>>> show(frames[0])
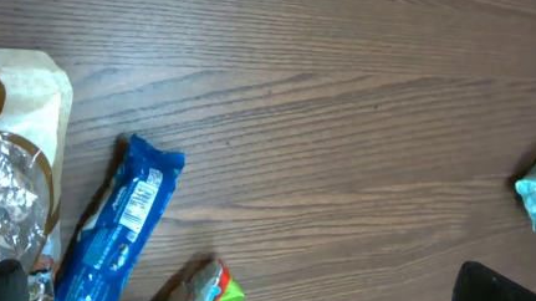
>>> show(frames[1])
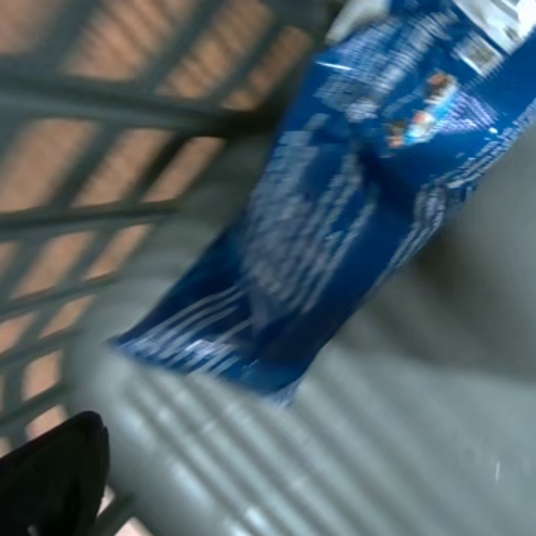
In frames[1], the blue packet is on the right.
